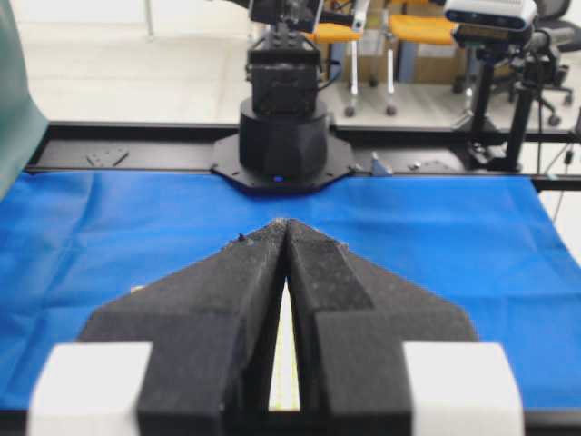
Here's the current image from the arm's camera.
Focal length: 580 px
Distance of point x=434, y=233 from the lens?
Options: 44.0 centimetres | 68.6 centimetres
68.6 centimetres
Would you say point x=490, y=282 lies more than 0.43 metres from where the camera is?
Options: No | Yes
Yes
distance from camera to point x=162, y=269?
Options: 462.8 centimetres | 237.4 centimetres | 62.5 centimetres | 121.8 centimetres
62.5 centimetres
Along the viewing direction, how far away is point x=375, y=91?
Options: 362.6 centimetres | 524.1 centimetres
362.6 centimetres
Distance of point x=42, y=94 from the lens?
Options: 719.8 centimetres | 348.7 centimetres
348.7 centimetres
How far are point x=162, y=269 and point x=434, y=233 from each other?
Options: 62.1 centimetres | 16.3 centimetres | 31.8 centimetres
31.8 centimetres
